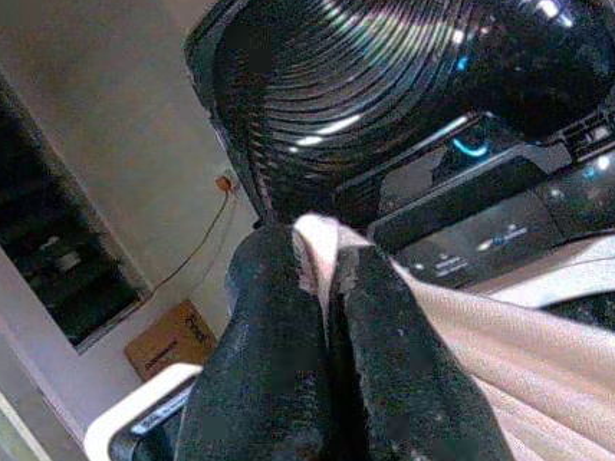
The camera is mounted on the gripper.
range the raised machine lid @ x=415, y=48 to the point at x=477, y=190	17.6 cm
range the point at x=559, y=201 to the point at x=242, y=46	44.3 cm
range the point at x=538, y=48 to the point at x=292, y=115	29.7 cm
